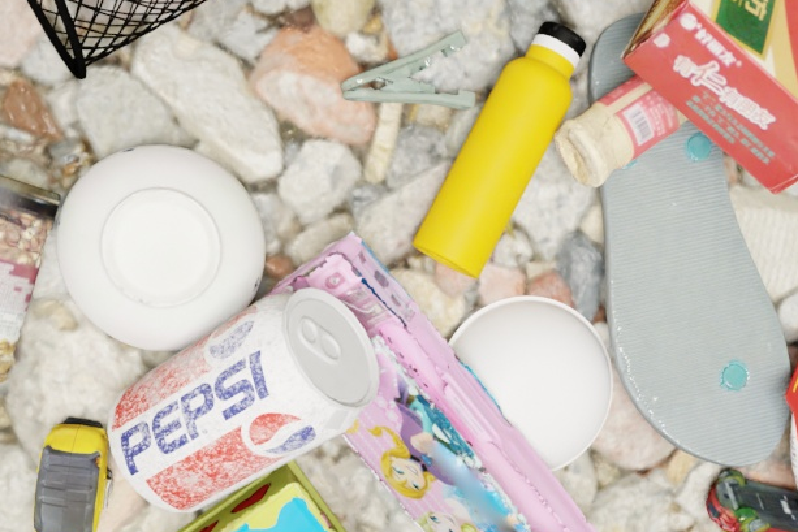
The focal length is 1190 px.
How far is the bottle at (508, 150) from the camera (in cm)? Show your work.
Opposite edges: (568, 27), (443, 265)
True size ≈ 15.2 cm
Size in pixels = √((568 - 443)² + (265 - 27)²) = 269 px
Distance = focal length × true size / size in pixels = 1190 × 15.2 / 269 = 67.2 cm
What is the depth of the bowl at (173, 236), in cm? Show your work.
Opposite edges: (55, 250), (266, 250)
True size ≈ 11.2 cm
Size in pixels = 266 - 55 = 211 px
Distance = focal length × true size / size in pixels = 1190 × 11.2 / 211 = 63.2 cm
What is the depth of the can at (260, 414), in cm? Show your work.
Opposite edges: (121, 475), (364, 328)
True size ≈ 14.8 cm
Size in pixels = √((364 - 121)² + (475 - 328)²) = 284 px
Distance = focal length × true size / size in pixels = 1190 × 14.8 / 284 = 62.0 cm
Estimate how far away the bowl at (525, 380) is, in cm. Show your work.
Opposite edges: (478, 309), (590, 447)
True size ≈ 10.4 cm
Size in pixels = √((590 - 478)² + (447 - 309)²) = 178 px
Distance = focal length × true size / size in pixels = 1190 × 10.4 / 178 = 69.5 cm
